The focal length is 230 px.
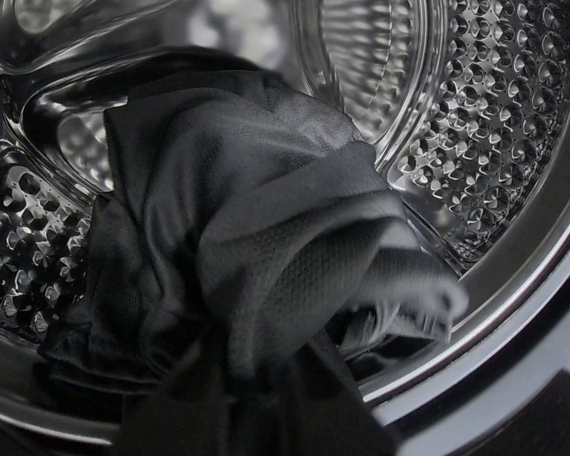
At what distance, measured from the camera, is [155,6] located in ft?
0.322

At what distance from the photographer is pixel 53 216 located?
0.149 meters

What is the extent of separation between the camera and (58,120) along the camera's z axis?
0.434ft

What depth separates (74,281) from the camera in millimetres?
146

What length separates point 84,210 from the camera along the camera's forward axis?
18.4 centimetres

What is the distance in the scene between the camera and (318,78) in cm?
18.9

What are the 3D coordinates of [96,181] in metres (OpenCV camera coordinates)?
(-0.209, -0.047, 0.194)

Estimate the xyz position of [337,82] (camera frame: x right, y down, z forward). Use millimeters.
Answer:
(59, -147, 203)

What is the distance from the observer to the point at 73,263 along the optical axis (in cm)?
15.4

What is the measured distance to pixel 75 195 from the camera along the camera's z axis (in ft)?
0.581

